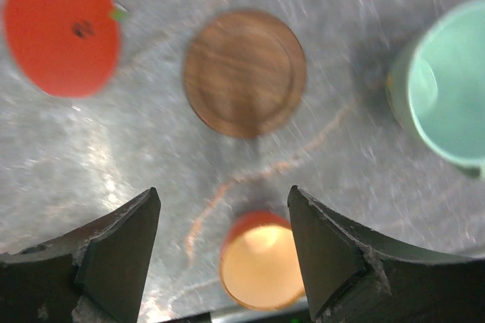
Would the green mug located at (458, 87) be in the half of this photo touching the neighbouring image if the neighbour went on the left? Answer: no
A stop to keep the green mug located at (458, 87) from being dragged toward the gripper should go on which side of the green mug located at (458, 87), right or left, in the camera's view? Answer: left
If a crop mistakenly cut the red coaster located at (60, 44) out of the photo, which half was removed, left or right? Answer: left
